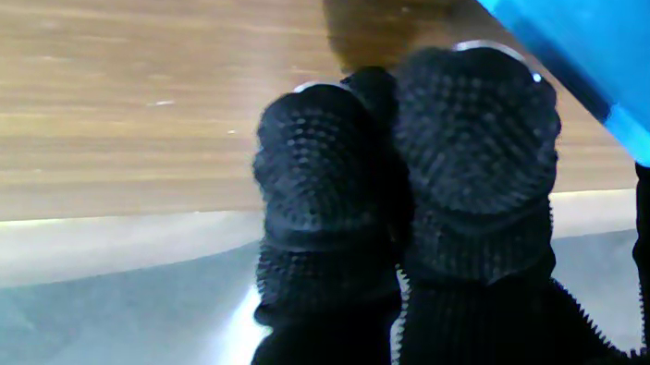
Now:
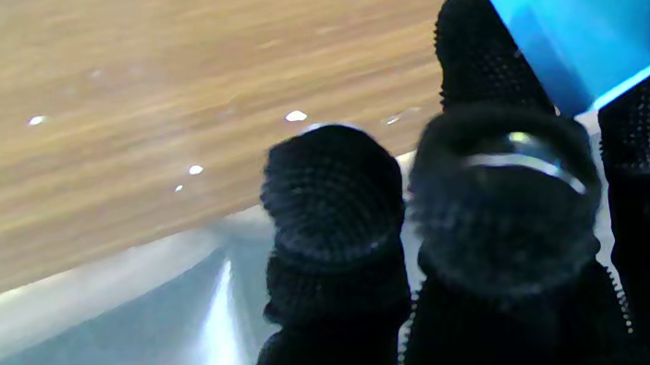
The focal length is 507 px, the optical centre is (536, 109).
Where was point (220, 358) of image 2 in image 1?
[235, 356]
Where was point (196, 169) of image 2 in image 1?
hidden
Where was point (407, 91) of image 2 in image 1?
hidden
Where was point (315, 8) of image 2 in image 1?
hidden
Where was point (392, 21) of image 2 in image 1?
out of view
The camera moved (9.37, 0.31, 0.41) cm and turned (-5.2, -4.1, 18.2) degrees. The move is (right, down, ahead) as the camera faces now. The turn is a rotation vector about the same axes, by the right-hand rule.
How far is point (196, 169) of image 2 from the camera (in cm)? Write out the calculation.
In image 1: hidden, so can't triangulate
Estimated depth ≈ 20.2 cm
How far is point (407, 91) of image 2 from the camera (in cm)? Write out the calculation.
In image 1: hidden, so can't triangulate
Estimated depth ≈ 21.7 cm
